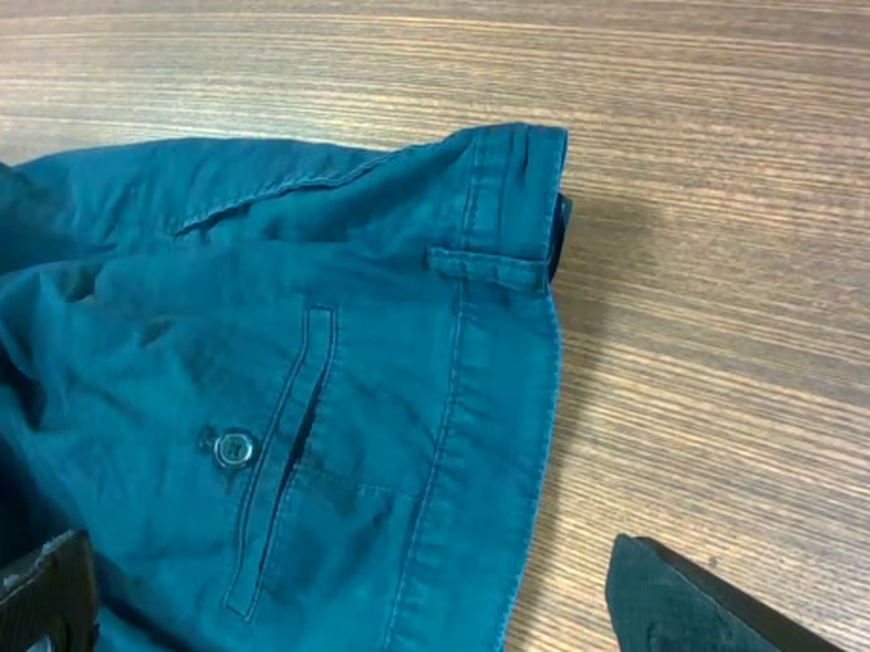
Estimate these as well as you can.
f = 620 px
So is the button at pixel (231,448) left of the fingers, or right of them? Reply in plain English.

Relative to the gripper, the button at pixel (231,448) is on the left.

So is the slit pocket at pixel (297,435) left of the fingers, or right of them? Reply in plain English.

Relative to the gripper, the slit pocket at pixel (297,435) is on the left.

So is the waistband at pixel (511,208) left of the fingers, or right of them? Reply in plain English.

Relative to the gripper, the waistband at pixel (511,208) is on the right.

in gripper-cam coordinates, is the waistband at pixel (511,208) an up move or a down move? Reply in plain English.

In the wrist camera image, pointing straight at the waistband at pixel (511,208) requires the gripper to move up.

How far is the waistband at pixel (511,208) in front of your fingers, counting only the gripper's forward direction? Reply in plain English.

The remaining forward travel before the fingers are even with the waistband at pixel (511,208) is 0.145 metres.

